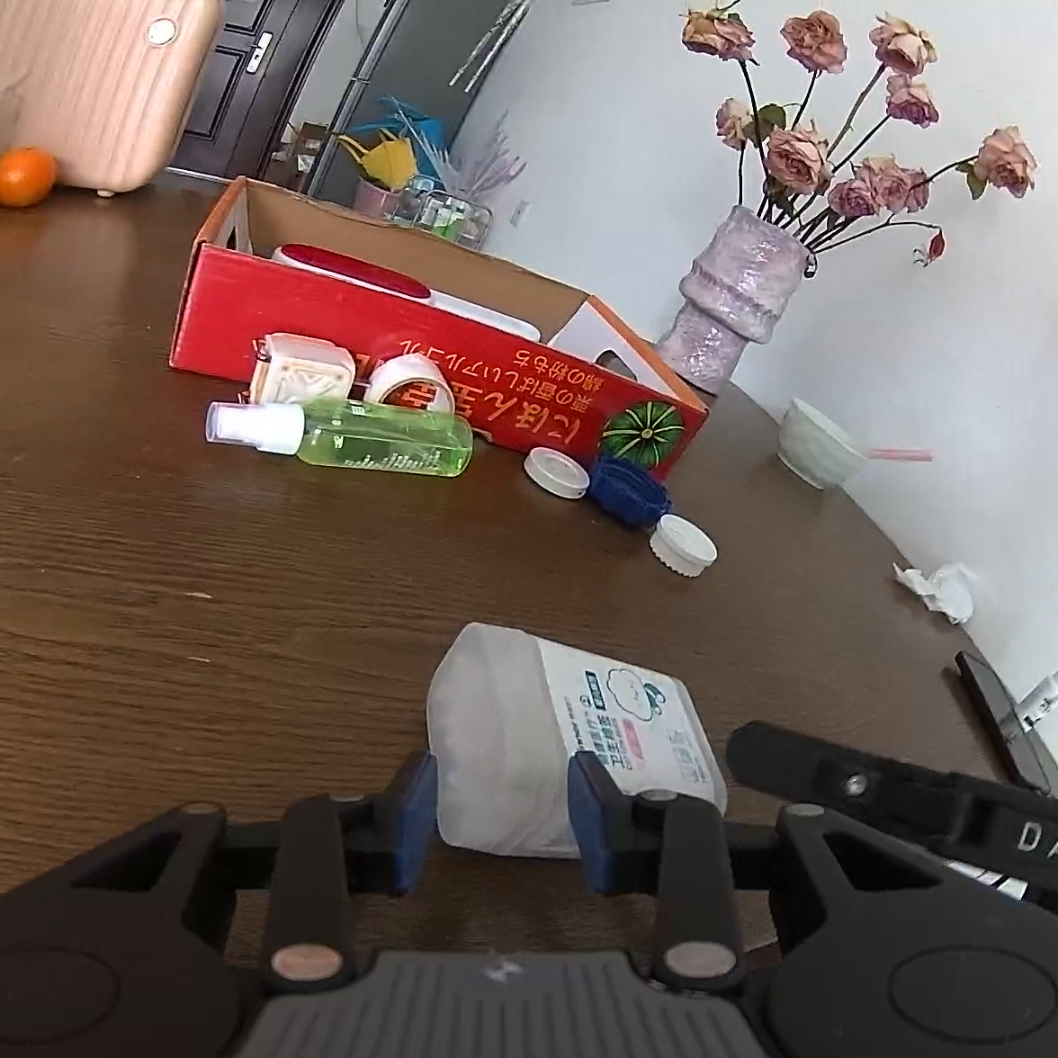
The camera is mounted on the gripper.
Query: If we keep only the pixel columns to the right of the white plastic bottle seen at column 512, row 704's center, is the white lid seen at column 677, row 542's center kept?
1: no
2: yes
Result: 2: yes
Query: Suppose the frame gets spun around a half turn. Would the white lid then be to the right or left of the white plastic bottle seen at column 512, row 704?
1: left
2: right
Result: 1: left
